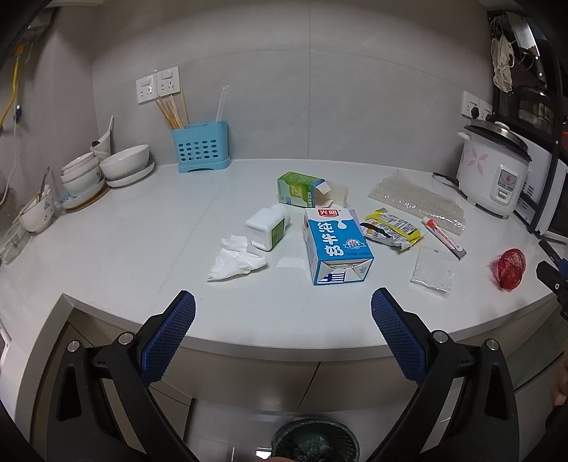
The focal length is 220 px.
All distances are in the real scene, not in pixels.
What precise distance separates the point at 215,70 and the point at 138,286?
0.572 meters

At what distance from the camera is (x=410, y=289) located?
233 millimetres

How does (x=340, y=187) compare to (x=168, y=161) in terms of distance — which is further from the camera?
(x=168, y=161)

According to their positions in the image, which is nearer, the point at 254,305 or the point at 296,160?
the point at 254,305

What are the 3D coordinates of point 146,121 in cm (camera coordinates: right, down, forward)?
(-44.6, -36.9, 54.9)

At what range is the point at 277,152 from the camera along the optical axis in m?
0.612

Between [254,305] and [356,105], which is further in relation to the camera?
[356,105]

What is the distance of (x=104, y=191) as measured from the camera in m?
0.503

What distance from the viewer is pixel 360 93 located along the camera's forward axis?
0.483m

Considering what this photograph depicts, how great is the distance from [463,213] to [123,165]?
0.899 meters

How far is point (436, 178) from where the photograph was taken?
1.827ft

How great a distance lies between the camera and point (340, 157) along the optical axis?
60.3cm

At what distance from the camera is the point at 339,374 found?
284 millimetres

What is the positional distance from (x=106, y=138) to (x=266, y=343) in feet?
2.698

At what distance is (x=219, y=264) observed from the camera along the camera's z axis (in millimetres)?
271

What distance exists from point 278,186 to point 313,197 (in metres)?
0.067

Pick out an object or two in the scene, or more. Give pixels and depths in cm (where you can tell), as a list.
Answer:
- yellow wrapper (392, 231): 29.8 cm
- tube (444, 238): 29.8 cm
- blue milk carton (336, 249): 23.6 cm
- blue chopstick holder (201, 148): 53.3 cm
- clear bag (433, 272)
- crumpled tissue (234, 259): 27.8 cm

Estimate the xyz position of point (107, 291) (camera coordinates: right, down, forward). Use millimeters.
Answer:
(-243, 81, 226)
